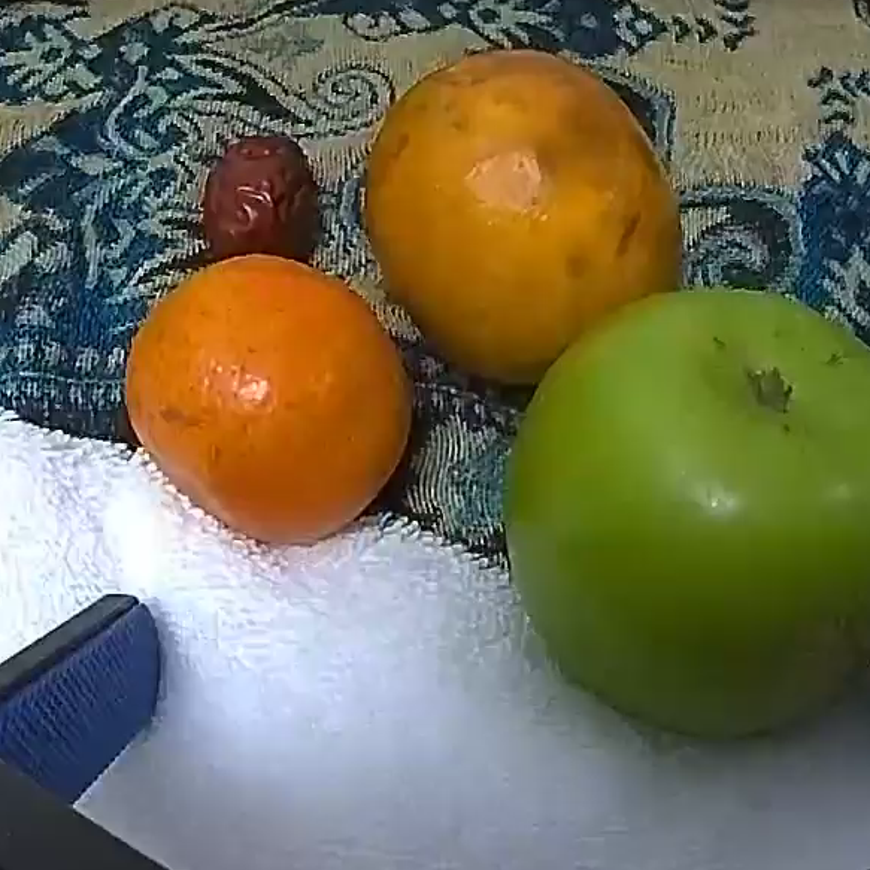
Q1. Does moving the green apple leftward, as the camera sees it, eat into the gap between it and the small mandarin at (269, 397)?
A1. Yes

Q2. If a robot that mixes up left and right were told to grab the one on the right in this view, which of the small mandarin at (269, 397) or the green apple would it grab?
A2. The small mandarin

